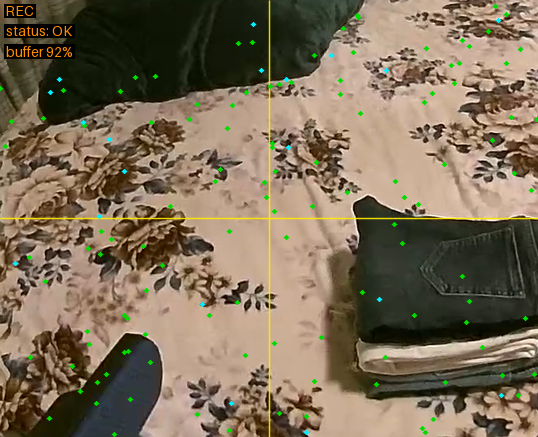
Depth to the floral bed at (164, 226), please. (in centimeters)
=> 91.0 centimeters
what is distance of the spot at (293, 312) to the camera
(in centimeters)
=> 73.4 centimeters
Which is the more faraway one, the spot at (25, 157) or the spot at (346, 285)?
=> The spot at (25, 157)
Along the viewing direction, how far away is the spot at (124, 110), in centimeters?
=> 121.8 centimeters
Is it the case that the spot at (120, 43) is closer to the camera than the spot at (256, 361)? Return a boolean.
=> False
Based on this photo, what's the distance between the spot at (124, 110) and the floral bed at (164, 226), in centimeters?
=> 45.7 centimeters
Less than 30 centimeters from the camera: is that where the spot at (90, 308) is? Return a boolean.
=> False
